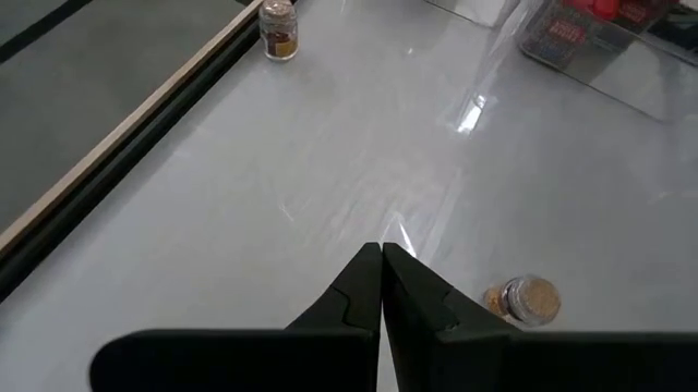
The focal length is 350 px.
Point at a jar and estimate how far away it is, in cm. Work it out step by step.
Position in the image: (285, 32)
Endpoints: (261, 30), (297, 30)
Apparent size = 297 - 261 = 36 px
Actual size ≈ 3.9 cm
Depth = focal length · actual size / apparent size = 350 · 3.9 / 36 = 37.9 cm
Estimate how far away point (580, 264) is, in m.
0.354
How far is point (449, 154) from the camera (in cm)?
38.8
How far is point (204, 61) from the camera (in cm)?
37.9
